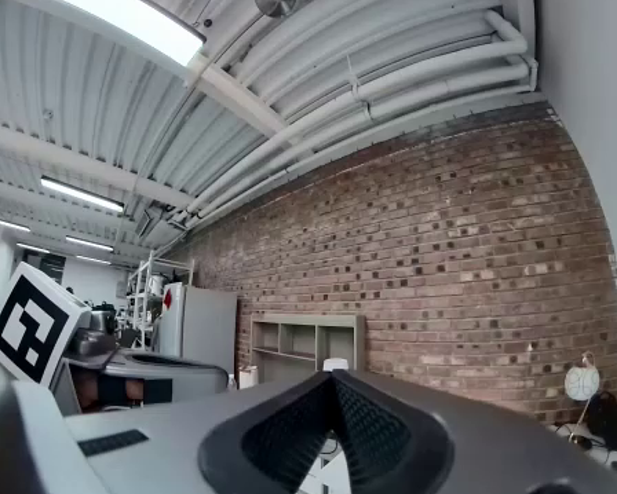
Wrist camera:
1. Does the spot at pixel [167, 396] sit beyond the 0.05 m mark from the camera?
Yes.
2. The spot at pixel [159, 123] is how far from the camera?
1.60 m.
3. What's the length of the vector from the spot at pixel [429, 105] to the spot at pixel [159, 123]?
2.14 m.
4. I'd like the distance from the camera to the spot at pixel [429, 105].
1.03 m.
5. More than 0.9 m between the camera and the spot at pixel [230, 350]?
Yes.
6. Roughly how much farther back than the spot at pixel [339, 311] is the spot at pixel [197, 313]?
0.30 m.
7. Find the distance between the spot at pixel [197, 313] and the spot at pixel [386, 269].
1.45 m.
